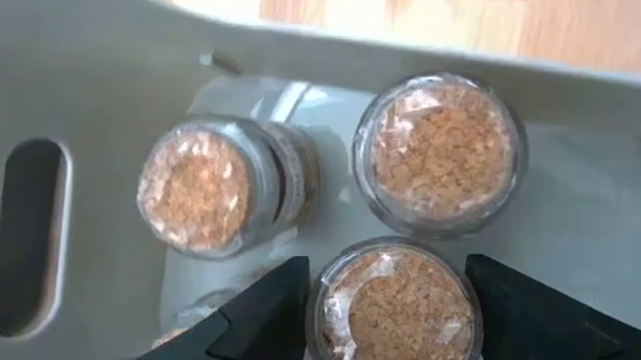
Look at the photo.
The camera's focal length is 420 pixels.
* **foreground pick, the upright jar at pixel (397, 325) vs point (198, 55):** upright jar at pixel (397, 325)
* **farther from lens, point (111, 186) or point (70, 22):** point (111, 186)
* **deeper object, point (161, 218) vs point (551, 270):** point (551, 270)
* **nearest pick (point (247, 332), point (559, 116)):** point (247, 332)
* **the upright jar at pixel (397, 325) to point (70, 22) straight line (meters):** 0.103
